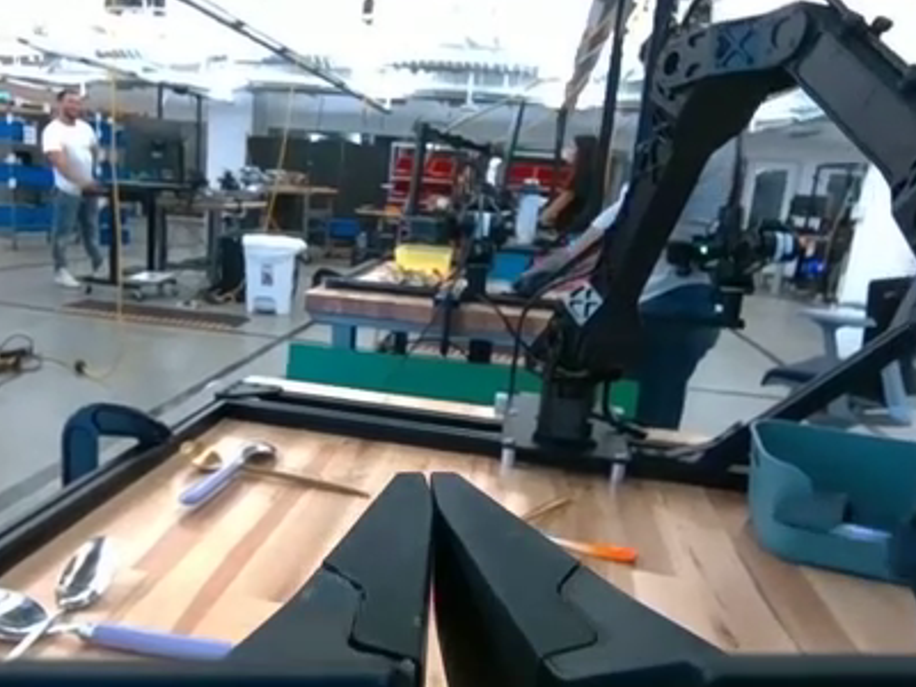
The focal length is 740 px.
Does the spoon at (1, 612) appear on the left or right relative to the tool tip?
Answer: left
At what distance from the camera does the spoon at (1, 612) appear? No need to be exact.
Answer: 416 millimeters
gripper cam: up or down to line up with the spoon at (1, 612)?
Answer: down
